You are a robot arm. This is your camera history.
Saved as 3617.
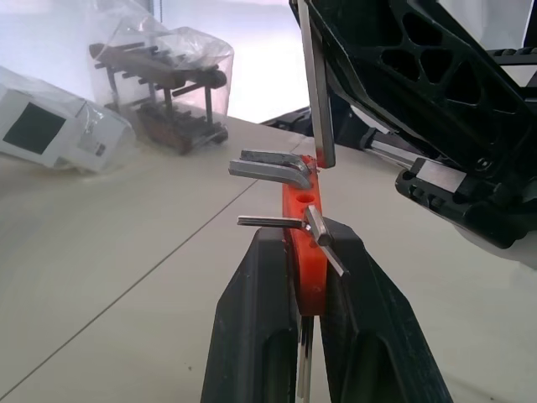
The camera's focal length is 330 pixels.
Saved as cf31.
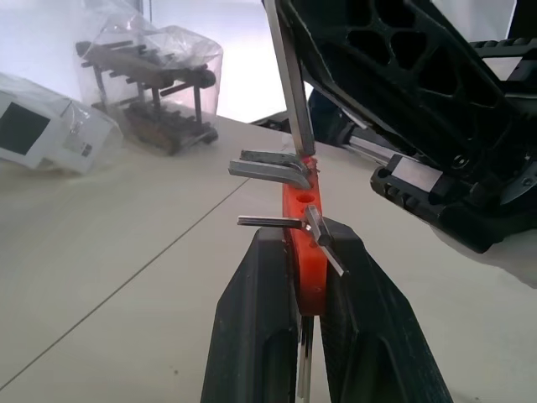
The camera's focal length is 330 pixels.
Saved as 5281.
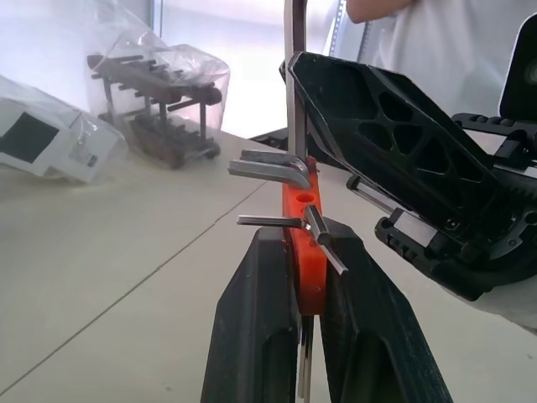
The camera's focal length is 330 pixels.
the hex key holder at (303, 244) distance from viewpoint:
3 inches
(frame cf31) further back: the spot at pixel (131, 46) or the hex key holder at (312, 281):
The spot at pixel (131, 46)
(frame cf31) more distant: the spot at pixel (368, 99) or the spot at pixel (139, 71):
The spot at pixel (139, 71)
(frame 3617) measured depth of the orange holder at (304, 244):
3 inches
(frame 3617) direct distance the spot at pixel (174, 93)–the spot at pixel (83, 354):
14 inches
